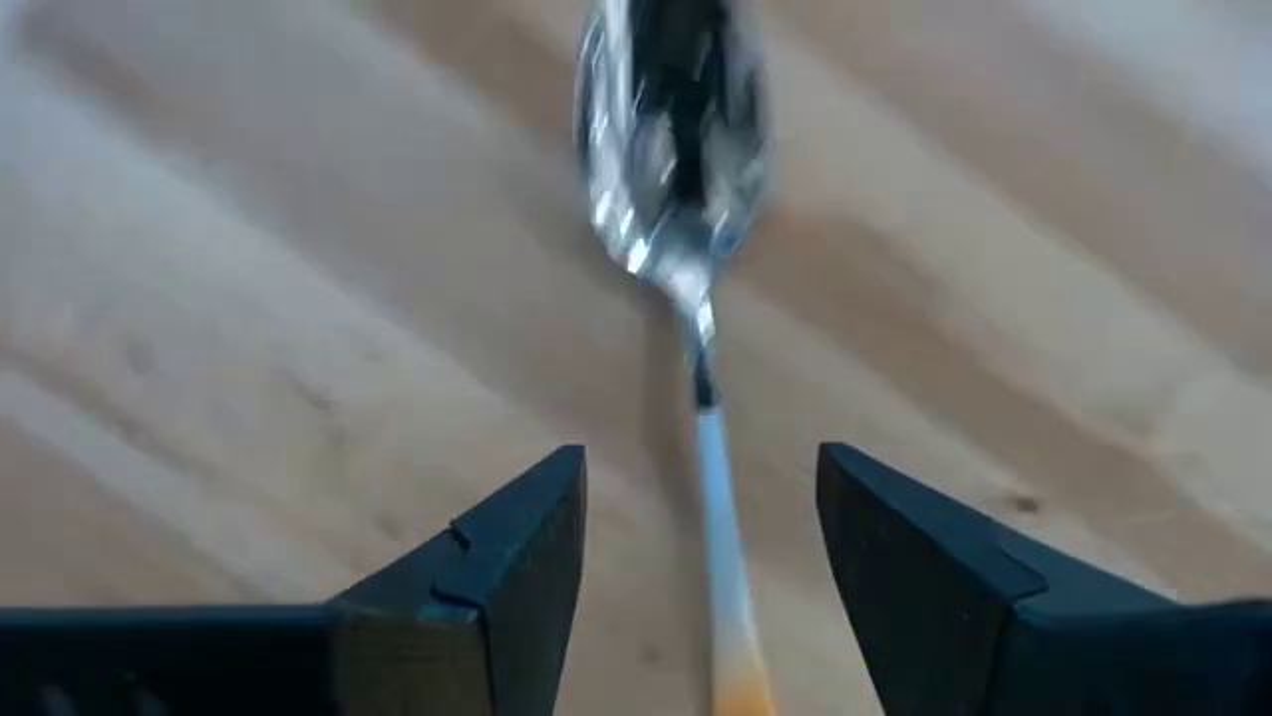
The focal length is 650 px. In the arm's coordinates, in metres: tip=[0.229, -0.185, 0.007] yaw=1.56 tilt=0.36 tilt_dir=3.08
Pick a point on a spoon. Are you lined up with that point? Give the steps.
Spoon: pixel (668, 92)
Spot straight below the gripper: (700, 453)
Offset right in the image ≈ -0.007 m
Offset up in the image ≈ 0.066 m
Image right, in the arm's axes = (cos(yaw), sin(yaw)) = (cos(1.56), sin(1.56)) = (0.011, 1.000)
Image up, in the arm's axes = (-sin(yaw), cos(yaw)) = (-1.000, 0.011)
Move = offset right * image right + offset up * image up = -0.007 * (0.011, 1.000) + 0.066 * (-1.000, 0.011) = (-0.066, -0.006) m
Target = tip + move = (0.229, -0.185) + (-0.066, -0.006) = (0.163, -0.191) m
Distance to move = sqrt((-0.066)^2 + (-0.006)^2) = 0.066 m
Lined up (within 0.02 m)? 0.066 >= 0.02, so no
